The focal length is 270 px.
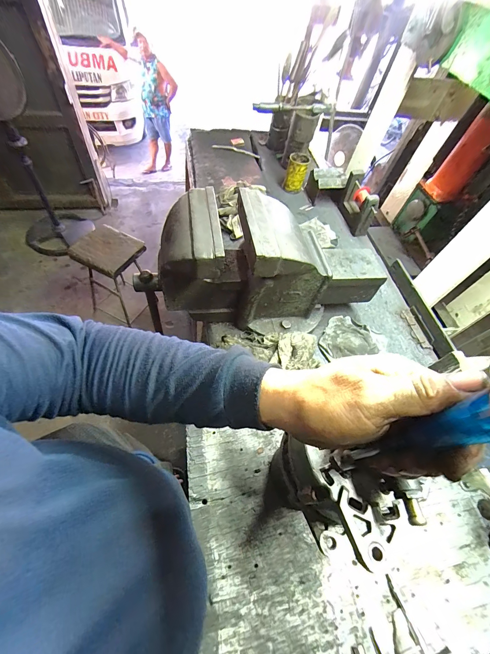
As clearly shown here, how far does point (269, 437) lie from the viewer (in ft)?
1.748

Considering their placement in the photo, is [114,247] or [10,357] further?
[114,247]

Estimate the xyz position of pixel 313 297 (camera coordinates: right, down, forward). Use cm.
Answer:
(15.4, -6.9, 62.3)

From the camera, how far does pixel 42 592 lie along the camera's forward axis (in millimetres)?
162

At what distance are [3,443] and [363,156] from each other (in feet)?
4.592

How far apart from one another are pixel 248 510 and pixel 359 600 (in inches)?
7.87

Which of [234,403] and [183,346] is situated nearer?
[234,403]

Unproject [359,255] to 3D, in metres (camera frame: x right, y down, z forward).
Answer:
(0.278, -0.174, 0.672)

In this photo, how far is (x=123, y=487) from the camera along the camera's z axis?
0.269 meters

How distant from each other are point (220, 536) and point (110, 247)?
47.27 inches

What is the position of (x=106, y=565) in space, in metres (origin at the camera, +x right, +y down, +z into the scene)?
(-0.104, 0.178, 0.205)

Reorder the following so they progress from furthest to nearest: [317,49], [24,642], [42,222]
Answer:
1. [42,222]
2. [317,49]
3. [24,642]

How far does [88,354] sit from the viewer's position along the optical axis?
0.273m

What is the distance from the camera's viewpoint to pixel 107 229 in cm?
129.2

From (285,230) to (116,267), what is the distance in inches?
35.09

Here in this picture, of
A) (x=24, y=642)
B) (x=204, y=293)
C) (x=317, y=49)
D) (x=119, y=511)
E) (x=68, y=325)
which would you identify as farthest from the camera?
(x=317, y=49)

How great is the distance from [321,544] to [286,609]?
0.183 metres

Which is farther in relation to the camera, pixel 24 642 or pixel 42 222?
pixel 42 222

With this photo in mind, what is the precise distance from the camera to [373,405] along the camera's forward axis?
16.5 cm

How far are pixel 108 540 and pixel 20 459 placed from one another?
0.316ft

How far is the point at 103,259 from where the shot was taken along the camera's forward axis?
1228 millimetres

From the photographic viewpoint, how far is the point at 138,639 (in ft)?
0.641

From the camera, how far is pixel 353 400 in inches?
6.71
